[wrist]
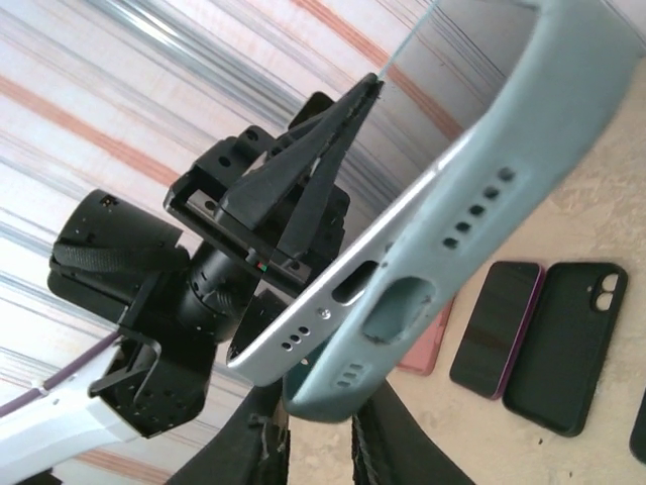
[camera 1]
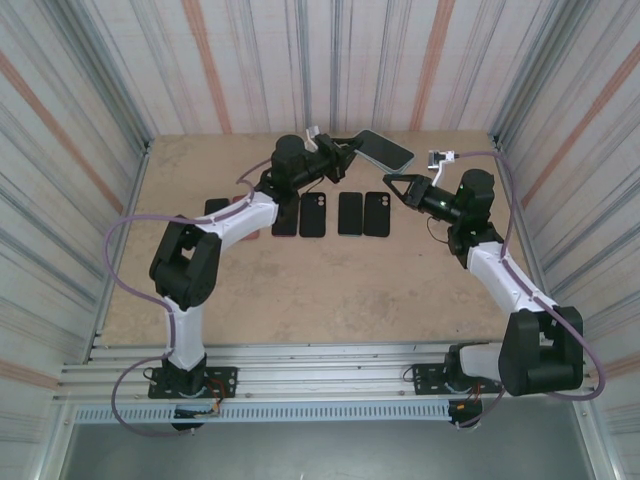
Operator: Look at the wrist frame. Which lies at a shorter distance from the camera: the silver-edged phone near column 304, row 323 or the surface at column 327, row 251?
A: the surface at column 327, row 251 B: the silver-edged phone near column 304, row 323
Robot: B
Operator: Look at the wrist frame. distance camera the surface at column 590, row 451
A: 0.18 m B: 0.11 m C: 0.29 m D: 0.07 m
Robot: C
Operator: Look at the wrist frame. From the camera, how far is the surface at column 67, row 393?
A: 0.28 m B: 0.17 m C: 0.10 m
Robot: A
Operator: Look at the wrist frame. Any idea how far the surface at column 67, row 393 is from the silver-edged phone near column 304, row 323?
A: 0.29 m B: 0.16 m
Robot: A
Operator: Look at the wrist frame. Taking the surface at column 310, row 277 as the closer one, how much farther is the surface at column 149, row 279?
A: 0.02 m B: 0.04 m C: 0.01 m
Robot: B
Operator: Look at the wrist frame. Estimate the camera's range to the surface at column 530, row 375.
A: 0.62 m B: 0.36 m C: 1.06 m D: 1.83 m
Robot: B
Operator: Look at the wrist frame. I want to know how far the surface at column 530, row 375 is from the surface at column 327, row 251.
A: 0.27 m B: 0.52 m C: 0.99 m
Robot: A
